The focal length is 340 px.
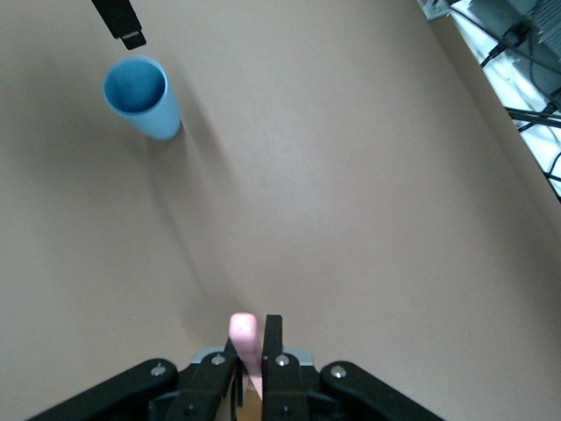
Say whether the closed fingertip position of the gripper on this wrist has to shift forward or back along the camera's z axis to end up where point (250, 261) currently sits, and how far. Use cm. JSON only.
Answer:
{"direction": "forward", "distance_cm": 30.6}

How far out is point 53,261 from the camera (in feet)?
1.52

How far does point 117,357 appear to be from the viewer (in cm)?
44.5

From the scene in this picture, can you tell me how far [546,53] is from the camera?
20.70 inches

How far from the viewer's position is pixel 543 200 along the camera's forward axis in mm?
495

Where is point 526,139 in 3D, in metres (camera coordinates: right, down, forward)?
(0.371, -0.111, 0.512)

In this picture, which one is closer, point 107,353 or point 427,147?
point 107,353

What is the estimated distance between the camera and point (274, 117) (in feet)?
1.66

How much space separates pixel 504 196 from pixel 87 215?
602 mm

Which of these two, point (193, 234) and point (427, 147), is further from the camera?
point (427, 147)

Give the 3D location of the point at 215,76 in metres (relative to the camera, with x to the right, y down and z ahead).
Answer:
(-0.102, -0.205, 0.512)

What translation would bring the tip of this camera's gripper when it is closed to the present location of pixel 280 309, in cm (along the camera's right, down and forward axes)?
(0.7, 7.2, 29.7)

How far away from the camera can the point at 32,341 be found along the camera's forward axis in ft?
1.46

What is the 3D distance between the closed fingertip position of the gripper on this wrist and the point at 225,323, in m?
0.31

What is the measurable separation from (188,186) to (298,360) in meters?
0.40

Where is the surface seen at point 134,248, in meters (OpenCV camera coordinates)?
(-0.205, 0.051, 0.468)

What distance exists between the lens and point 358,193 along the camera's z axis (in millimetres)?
490

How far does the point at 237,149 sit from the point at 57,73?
0.971 ft

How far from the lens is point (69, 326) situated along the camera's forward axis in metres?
0.45

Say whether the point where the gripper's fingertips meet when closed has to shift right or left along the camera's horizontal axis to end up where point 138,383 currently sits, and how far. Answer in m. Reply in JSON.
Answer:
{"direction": "left", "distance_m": 0.033}

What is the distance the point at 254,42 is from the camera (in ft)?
1.72

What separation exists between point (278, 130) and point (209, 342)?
31.3 cm

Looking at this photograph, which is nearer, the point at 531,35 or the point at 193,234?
the point at 193,234

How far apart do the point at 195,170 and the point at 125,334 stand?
0.793 ft

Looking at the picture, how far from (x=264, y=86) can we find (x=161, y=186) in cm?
21.3
